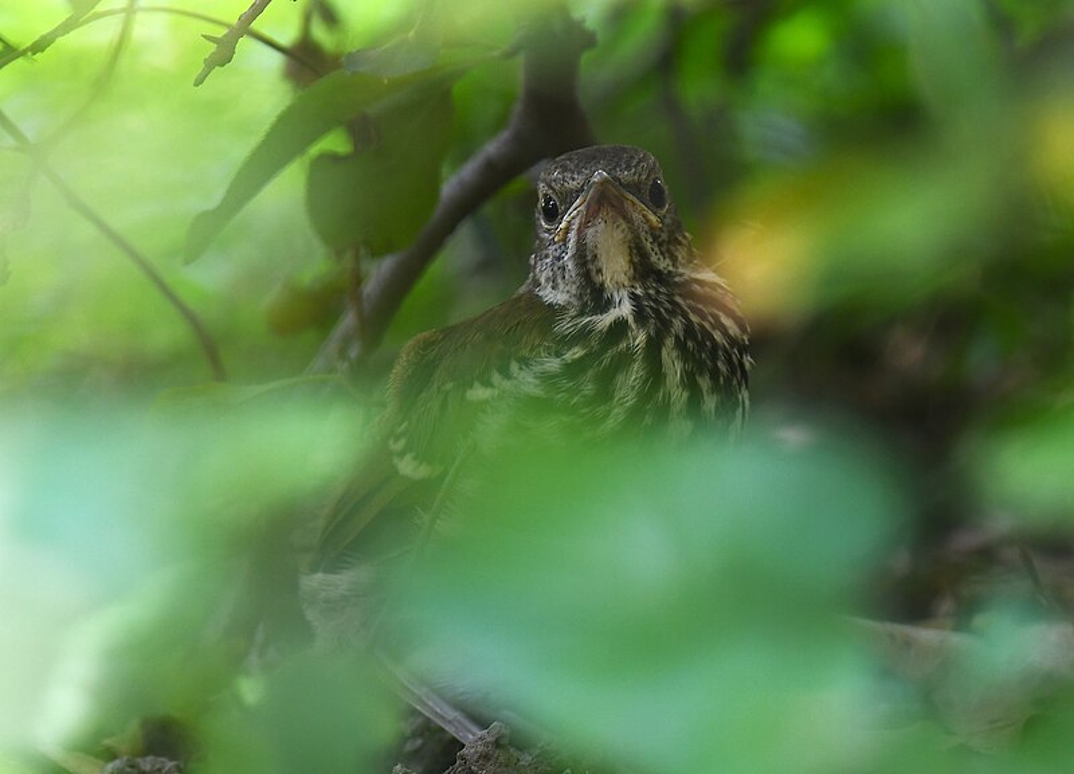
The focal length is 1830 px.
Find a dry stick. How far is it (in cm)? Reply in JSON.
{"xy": [482, 176], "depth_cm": 49.1}
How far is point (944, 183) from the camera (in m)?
0.334
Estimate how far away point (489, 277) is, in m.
0.537
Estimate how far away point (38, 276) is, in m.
0.409
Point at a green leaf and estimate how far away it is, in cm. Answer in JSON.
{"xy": [302, 135], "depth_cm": 40.0}
